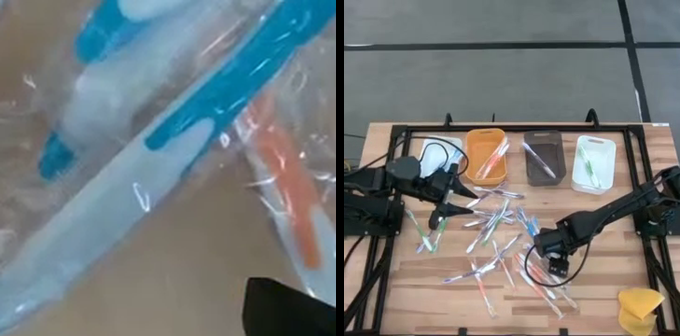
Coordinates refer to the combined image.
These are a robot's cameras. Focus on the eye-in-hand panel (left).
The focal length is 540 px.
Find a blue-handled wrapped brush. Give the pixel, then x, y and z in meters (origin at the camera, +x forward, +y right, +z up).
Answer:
(183, 154), at (0.109, 0.002, 0.002)

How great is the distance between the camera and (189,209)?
12.8 cm

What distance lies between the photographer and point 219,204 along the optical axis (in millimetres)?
128

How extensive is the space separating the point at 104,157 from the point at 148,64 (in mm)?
21

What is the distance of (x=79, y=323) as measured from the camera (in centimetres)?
13.2

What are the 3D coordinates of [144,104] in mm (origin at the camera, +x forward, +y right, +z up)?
(106, -5, 12)

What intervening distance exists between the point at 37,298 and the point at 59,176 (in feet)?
0.090

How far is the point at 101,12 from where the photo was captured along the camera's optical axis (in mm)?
100

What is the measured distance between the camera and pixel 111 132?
0.107 meters

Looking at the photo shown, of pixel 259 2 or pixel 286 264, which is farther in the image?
pixel 286 264

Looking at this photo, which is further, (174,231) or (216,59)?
(174,231)

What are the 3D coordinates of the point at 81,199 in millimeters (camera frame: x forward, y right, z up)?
(108, -18, -6)

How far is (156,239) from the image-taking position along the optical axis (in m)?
0.129

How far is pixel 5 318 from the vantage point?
0.114 metres

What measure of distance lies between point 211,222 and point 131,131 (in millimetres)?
34

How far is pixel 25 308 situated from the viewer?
4.51 inches
